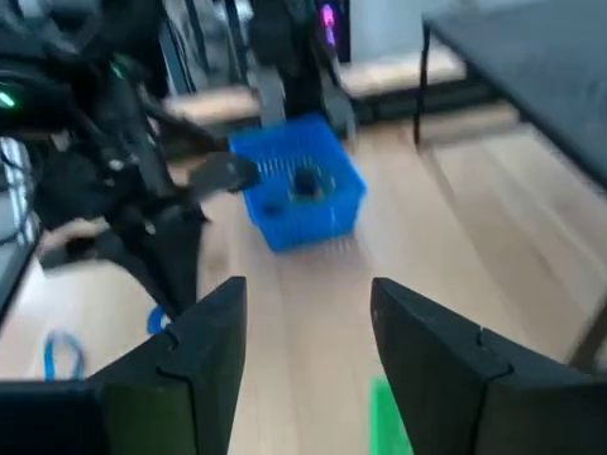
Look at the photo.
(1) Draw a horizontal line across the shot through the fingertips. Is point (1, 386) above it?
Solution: No.
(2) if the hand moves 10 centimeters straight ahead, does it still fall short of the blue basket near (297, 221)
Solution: Yes.
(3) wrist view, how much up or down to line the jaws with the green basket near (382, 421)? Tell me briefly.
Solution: Offset is 14.2 centimeters down.
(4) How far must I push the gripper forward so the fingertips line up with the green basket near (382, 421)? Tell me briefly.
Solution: I'd say 9.4 centimeters.
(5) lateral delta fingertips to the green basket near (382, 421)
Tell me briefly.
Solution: Best guess: 5.4 centimeters right.
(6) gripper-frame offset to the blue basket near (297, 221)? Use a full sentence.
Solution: It's 1.0 centimeters right, 8.0 centimeters down and 27.3 centimeters forward in the gripper's frame.
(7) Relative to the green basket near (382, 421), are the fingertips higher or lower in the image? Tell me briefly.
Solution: In the image, the fingertips appear higher than the green basket near (382, 421).
